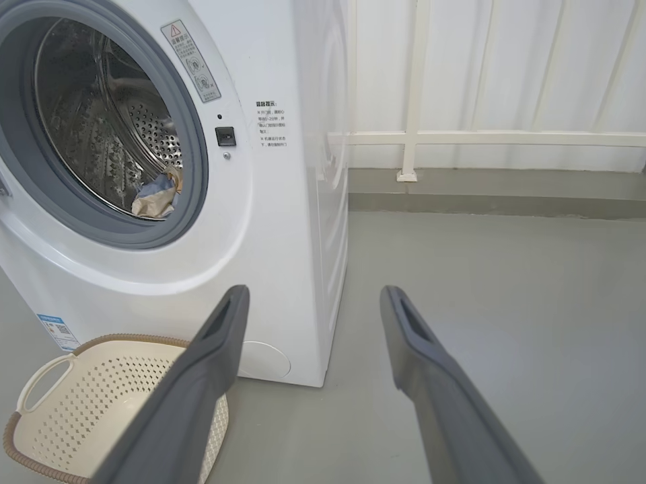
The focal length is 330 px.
Tell me how far it is between pixel 483,258 and pixel 640,31. Answer in inches. Answer: 29.5 inches
Estimate depth: pixel 342,327. Answer in inches. Answer: 27.4 inches
In three-dimensional space, how far apart are pixel 472,74 and pixel 561,464 in inches? Answer: 38.5 inches
Between pixel 561,464 and pixel 472,74, which is nearer the lens? Answer: pixel 561,464
Would you say pixel 341,352 is behind pixel 640,31, depth-wise, from the camera's view? (yes/no) Answer: no
